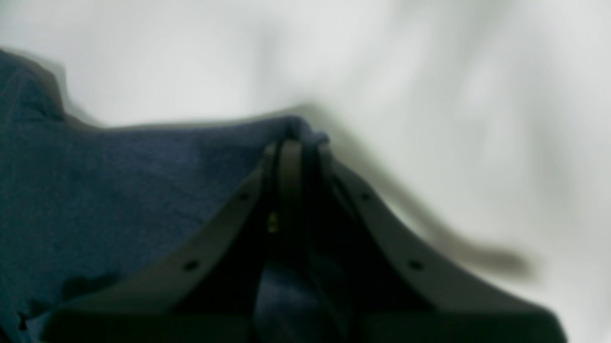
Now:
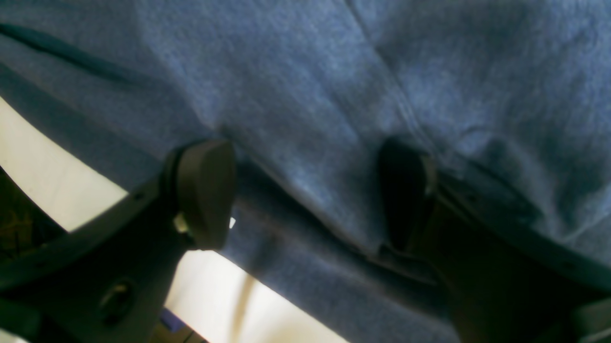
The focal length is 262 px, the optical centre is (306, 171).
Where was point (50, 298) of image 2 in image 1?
on the gripper
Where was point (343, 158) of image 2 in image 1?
out of view
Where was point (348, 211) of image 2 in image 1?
out of view
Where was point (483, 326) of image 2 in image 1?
on the gripper
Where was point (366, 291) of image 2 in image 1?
out of view
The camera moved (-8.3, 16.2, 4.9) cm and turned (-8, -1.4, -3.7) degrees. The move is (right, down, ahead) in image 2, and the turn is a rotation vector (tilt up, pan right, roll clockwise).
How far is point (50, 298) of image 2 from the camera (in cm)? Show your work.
In image 1: it moves with the camera, so can't triangulate
Estimated depth ~ 4.7 cm
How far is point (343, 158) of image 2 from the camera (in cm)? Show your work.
In image 1: out of view, so can't triangulate
Estimated depth ~ 10.5 cm
